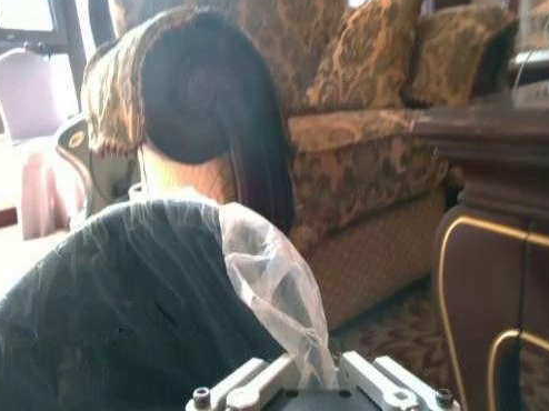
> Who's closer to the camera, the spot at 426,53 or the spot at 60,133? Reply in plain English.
The spot at 426,53.
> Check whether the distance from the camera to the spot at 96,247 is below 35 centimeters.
yes
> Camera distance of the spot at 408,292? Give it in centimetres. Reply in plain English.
Estimated at 119.7 centimeters.
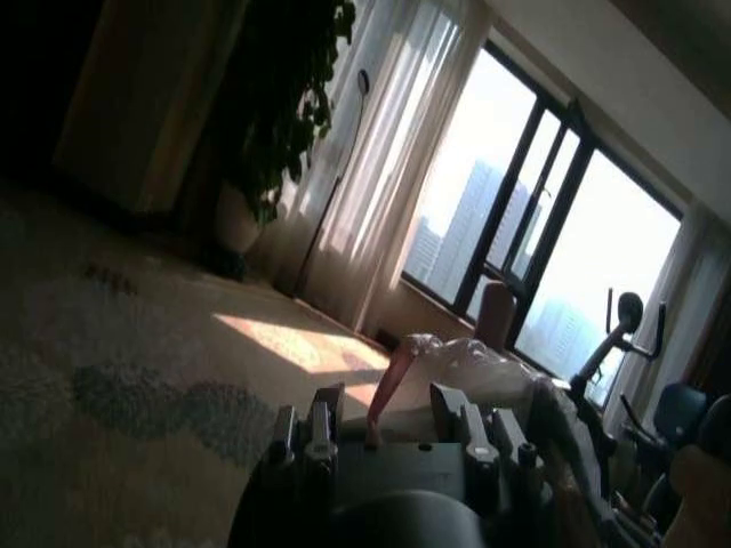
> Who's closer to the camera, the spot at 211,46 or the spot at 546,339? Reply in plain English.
The spot at 211,46.
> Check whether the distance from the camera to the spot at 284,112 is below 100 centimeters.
no
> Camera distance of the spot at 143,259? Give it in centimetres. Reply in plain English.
Estimated at 183.5 centimeters.
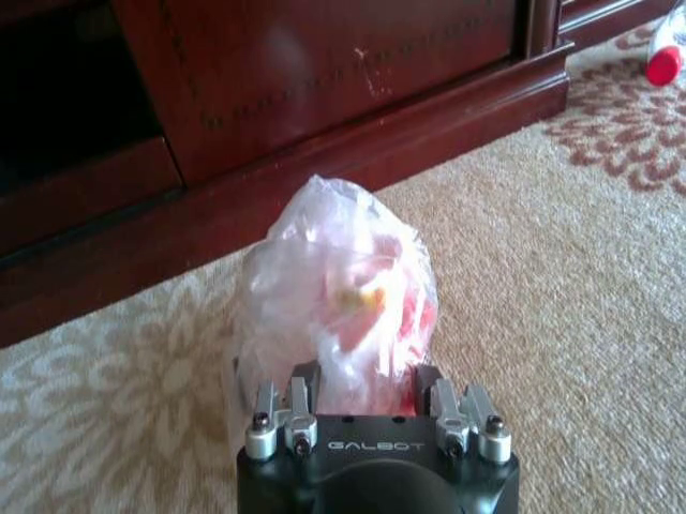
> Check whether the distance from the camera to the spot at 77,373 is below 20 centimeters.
no
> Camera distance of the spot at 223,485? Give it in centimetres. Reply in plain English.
Estimated at 27.6 centimeters.
